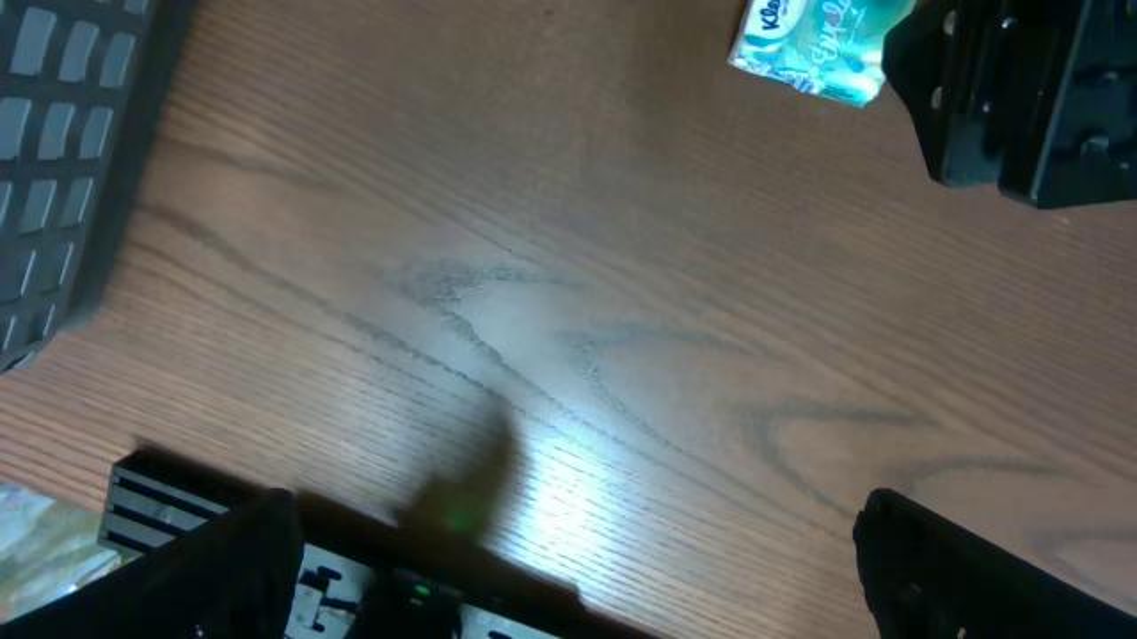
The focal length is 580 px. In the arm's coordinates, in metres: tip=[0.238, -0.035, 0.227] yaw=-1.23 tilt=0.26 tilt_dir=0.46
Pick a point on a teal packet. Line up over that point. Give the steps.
Teal packet: at (811, 41)
Going straight down, the gripper lands at: (582, 298)
Error right in the picture: about 0.104 m
Error up in the picture: about 0.129 m
Picture right, in the arm's axes = (cos(yaw), sin(yaw)) = (cos(-1.23), sin(-1.23)) = (0.334, -0.942)
Picture up, in the arm's axes = (-sin(yaw), cos(yaw)) = (0.942, 0.334)
Move = error right * picture right + error up * picture up = 0.104 * (0.334, -0.942) + 0.129 * (0.942, 0.334) = (0.156, -0.055) m
New position = tip + move = (0.238, -0.035) + (0.156, -0.055) = (0.394, -0.090) m
Length of the move = sqrt(0.156^2 + (-0.055)^2) = 0.165 m
Already lined up (within 0.02 m)? 0.165 >= 0.02, so no
